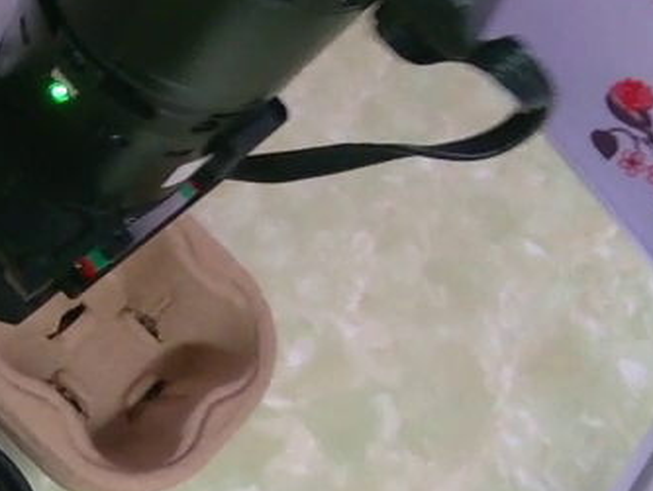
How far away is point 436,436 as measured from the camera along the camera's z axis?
0.406 metres

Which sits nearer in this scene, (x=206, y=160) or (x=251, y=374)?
(x=206, y=160)

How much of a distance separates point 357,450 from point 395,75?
9.35 inches

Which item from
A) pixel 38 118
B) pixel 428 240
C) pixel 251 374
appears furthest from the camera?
pixel 428 240

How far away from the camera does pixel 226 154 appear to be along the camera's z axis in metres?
0.177

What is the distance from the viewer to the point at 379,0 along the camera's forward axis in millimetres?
126

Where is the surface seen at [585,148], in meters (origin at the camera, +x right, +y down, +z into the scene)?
(0.192, -0.072, 0.605)

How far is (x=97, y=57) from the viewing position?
0.141 metres

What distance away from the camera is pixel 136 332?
316mm

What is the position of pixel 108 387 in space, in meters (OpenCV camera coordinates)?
(-0.089, 0.058, 0.305)

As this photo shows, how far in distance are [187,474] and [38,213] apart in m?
0.124

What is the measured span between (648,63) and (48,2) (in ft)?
1.614

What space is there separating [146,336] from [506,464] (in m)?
0.216

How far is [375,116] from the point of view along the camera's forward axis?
473 mm

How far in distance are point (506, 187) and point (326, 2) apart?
40.0 cm

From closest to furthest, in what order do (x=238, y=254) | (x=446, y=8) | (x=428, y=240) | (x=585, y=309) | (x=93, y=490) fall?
(x=446, y=8)
(x=93, y=490)
(x=238, y=254)
(x=428, y=240)
(x=585, y=309)

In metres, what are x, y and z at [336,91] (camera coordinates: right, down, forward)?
(0.005, -0.090, 0.465)

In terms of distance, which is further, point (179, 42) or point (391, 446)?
point (391, 446)

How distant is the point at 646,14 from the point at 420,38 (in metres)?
0.462

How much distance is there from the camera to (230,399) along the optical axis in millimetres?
285

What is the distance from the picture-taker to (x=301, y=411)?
0.374 metres

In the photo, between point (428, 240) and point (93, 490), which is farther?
point (428, 240)

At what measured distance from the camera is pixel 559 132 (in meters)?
0.611
